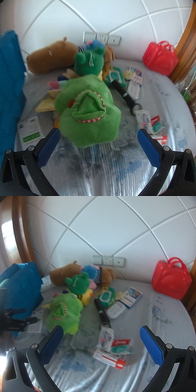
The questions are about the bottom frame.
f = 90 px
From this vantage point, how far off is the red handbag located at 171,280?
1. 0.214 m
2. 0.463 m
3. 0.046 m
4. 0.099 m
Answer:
2. 0.463 m
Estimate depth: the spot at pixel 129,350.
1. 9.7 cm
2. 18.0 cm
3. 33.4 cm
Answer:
3. 33.4 cm
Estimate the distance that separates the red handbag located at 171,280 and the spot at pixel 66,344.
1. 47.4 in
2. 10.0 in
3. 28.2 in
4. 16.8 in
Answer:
3. 28.2 in
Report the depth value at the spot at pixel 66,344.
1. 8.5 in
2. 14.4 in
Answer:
2. 14.4 in
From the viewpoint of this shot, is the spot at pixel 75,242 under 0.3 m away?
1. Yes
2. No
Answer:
2. No
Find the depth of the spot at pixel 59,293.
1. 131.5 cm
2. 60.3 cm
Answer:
2. 60.3 cm
